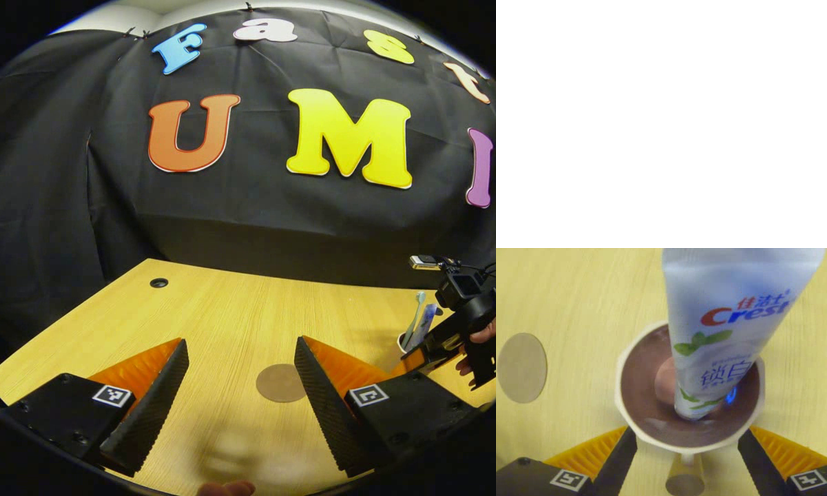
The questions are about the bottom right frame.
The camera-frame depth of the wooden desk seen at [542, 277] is 22.9 cm.
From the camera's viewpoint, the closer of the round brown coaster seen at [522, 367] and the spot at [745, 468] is the spot at [745, 468].
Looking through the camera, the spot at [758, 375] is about 10.2 cm away.
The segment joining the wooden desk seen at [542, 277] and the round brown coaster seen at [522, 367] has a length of 13.5 cm.
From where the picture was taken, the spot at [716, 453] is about 19.2 cm away.
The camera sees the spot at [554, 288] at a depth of 22.4 cm.
